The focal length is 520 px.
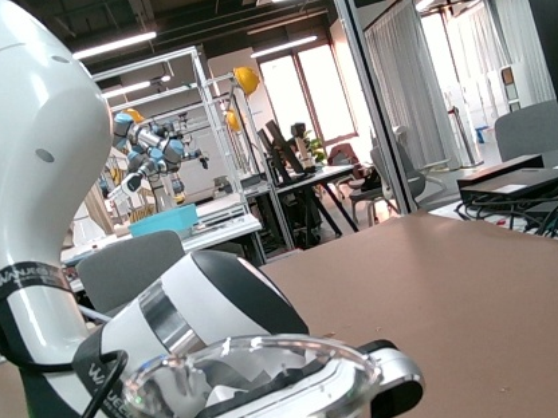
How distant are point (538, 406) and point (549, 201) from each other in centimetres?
61.5

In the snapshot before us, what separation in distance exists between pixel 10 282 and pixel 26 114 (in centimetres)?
12.9

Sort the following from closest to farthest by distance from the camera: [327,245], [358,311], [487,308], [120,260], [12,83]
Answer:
1. [12,83]
2. [487,308]
3. [358,311]
4. [327,245]
5. [120,260]

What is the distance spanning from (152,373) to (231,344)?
2.3 centimetres

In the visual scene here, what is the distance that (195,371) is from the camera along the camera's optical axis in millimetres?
132

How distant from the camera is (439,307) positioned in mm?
728

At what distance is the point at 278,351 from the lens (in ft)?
0.452

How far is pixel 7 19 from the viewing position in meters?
0.467

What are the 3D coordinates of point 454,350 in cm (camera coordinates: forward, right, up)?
(58.9, 20.6, -16.7)

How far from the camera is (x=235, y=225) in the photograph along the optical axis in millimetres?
2696

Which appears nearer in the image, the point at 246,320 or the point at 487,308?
the point at 246,320

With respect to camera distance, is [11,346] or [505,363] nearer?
[11,346]

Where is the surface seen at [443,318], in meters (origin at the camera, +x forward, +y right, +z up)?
(0.688, 0.224, -0.150)

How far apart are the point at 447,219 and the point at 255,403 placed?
116.5cm

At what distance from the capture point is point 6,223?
400mm

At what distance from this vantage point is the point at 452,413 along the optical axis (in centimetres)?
46.9

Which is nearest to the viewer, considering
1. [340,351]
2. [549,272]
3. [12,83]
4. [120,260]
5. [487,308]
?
[340,351]

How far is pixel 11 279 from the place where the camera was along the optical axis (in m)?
0.380

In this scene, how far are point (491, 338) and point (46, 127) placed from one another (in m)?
0.509

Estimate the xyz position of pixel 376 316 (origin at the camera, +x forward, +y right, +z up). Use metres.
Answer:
(0.773, 0.148, -0.165)

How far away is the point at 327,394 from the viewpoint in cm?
12.1

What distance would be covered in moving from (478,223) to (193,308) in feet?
3.049

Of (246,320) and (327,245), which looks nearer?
(246,320)
